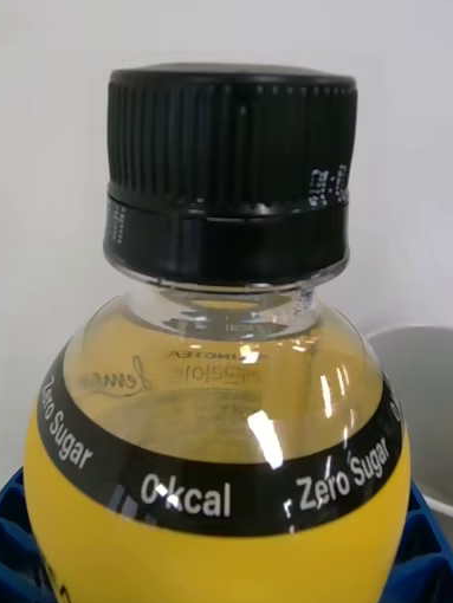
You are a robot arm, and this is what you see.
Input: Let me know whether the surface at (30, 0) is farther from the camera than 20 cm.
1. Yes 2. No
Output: 1
